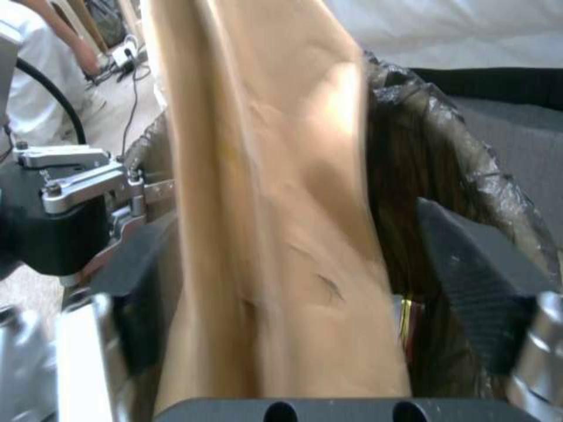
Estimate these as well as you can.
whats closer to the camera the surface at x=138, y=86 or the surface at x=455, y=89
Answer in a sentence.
Pretty sure it's the surface at x=455, y=89.

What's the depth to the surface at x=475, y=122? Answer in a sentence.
The camera is 51.4 centimetres from the surface at x=475, y=122.

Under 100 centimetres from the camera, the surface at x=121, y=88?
No

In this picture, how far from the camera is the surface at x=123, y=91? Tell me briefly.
Approximately 173.9 centimetres.

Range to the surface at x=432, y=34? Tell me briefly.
Estimated at 44.6 centimetres.

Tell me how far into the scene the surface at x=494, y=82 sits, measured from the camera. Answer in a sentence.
The depth is 46.4 centimetres.

